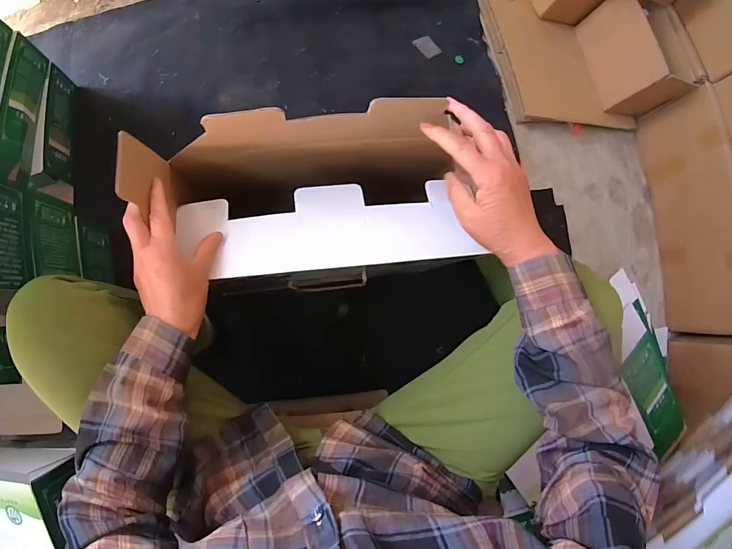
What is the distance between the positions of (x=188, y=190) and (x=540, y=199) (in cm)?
75.9

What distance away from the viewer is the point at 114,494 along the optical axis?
10.13 inches

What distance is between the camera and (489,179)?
33.8 centimetres

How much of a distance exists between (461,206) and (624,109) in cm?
84.0

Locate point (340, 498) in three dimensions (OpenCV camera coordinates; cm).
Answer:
(-1.5, 17.4, 28.3)

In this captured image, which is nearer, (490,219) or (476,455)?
(490,219)

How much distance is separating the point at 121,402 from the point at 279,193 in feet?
0.86

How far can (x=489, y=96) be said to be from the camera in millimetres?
865

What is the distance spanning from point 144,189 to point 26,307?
0.582ft

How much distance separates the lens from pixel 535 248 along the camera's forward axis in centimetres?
33.9

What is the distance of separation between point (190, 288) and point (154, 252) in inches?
1.86

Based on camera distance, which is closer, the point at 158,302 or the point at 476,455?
the point at 158,302

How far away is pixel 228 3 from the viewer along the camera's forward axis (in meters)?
0.75

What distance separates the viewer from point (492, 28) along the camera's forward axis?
31.72 inches

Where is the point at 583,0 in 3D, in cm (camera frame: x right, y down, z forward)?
(56.4, -66.0, 72.6)

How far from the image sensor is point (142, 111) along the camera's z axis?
74.8cm

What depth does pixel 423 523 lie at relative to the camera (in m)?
0.24

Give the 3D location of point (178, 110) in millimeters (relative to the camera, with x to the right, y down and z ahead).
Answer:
(-397, -360, 763)

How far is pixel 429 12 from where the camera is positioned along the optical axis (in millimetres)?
821

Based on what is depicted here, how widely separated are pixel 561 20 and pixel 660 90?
30.6 centimetres
